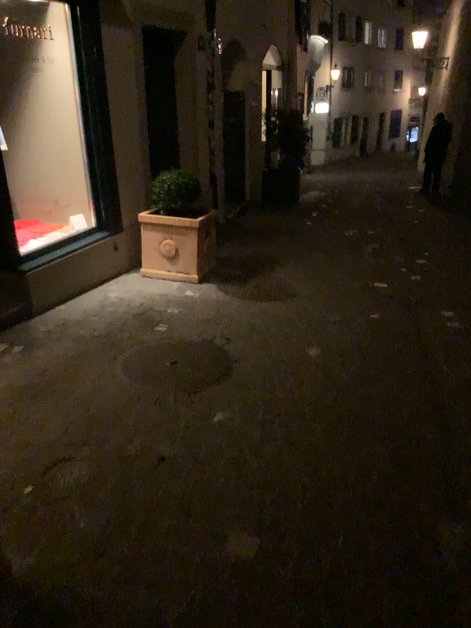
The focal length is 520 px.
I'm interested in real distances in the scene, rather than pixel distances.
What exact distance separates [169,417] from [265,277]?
237 centimetres

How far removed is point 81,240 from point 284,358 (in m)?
2.09

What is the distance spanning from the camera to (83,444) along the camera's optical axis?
2.32 meters

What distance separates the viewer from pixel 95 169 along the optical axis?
4.38m

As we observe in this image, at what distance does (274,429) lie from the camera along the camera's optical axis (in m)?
2.46

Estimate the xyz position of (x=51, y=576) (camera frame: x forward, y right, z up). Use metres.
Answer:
(1.65, -0.58, -0.85)

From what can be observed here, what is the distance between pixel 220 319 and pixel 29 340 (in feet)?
4.20

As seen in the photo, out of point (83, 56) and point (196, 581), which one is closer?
point (196, 581)

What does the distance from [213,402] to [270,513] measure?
834 mm

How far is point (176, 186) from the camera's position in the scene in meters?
4.48

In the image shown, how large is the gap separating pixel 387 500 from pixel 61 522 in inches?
47.8

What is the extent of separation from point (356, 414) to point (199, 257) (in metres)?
2.47

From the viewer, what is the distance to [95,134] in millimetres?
4289

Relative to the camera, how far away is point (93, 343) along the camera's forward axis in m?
3.31

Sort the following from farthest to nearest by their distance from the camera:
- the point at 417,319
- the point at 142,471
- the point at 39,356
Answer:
the point at 417,319
the point at 39,356
the point at 142,471

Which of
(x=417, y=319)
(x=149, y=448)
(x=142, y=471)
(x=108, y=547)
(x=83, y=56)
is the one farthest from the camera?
(x=83, y=56)

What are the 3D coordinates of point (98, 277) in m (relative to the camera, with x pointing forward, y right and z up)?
(4.45, -1.16, 0.25)

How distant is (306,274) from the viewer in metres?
4.77

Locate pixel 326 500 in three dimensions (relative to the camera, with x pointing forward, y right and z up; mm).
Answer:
(2006, 351, -740)

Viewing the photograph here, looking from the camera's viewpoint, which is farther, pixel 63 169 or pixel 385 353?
pixel 63 169

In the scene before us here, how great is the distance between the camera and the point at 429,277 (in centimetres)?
480

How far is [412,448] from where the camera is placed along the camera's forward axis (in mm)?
2320
